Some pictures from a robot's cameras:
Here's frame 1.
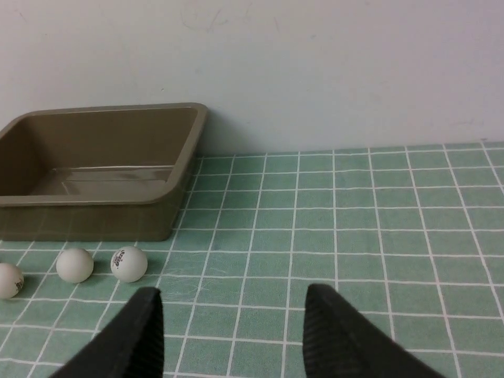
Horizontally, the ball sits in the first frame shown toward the left.
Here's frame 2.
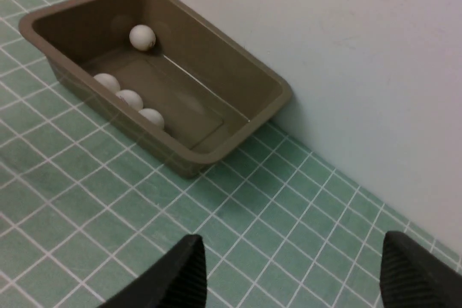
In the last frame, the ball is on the left.
